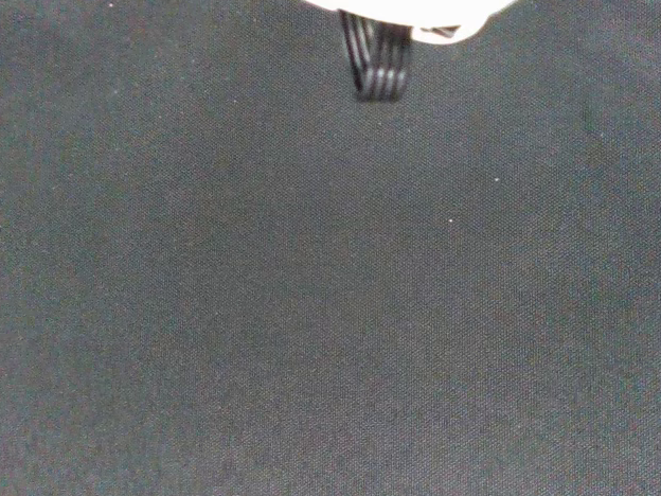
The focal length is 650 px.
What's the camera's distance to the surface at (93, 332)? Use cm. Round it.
Somewhere near 21cm.
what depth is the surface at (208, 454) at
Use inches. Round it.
Its depth is about 8in.
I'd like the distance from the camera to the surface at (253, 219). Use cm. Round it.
Around 21cm.
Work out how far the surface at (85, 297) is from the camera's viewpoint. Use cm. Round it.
Estimated at 21cm.
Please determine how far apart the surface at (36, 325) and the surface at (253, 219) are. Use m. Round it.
Roughly 0.08m in a straight line.
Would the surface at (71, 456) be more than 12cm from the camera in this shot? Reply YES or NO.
YES
